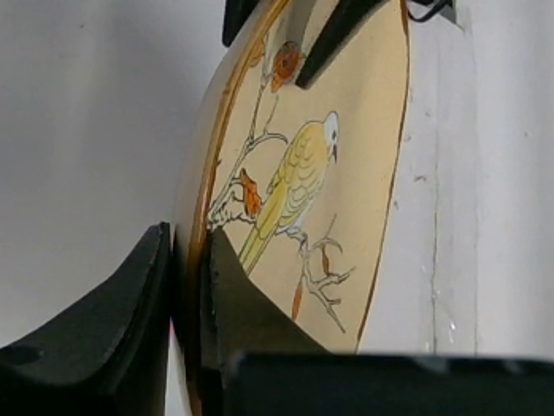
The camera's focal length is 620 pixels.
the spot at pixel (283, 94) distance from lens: 19.1 centimetres
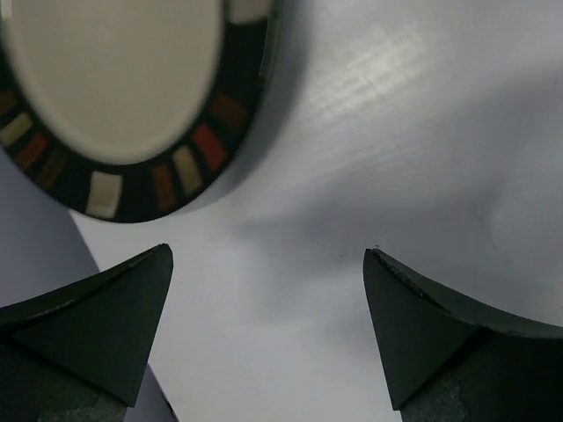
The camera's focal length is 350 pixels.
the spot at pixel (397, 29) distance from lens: 13.4 centimetres
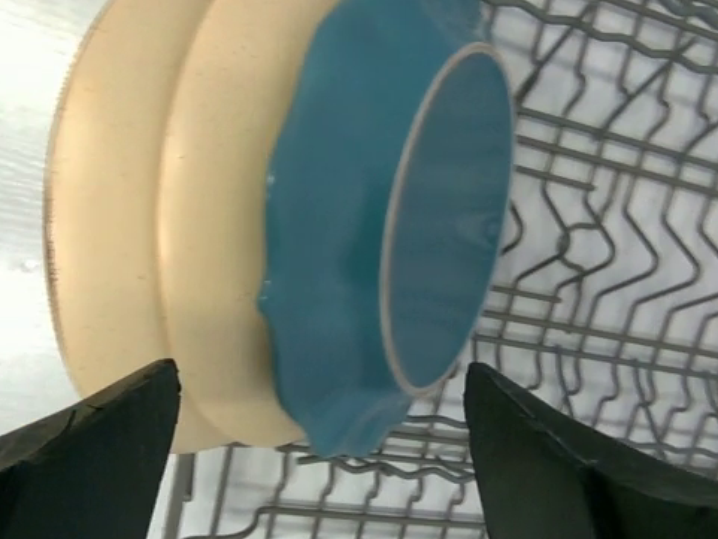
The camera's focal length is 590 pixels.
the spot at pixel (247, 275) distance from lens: 17.3 centimetres
